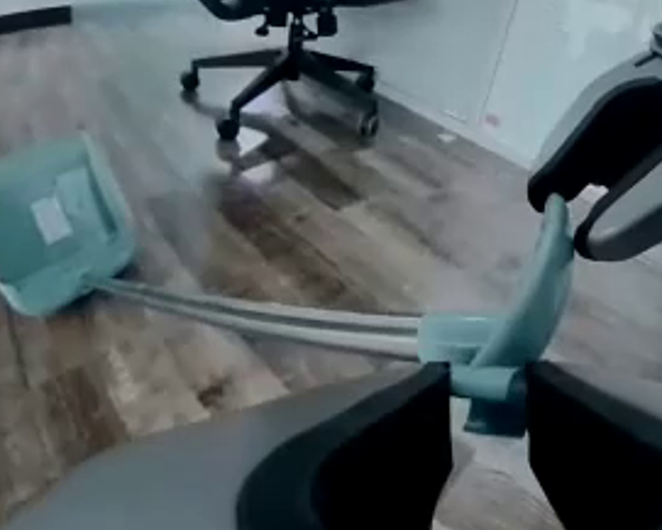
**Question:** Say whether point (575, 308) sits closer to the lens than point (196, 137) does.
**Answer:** yes

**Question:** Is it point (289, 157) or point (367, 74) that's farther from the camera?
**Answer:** point (367, 74)

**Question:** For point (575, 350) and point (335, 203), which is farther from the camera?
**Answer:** point (335, 203)

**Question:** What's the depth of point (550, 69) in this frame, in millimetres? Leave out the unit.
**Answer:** 834

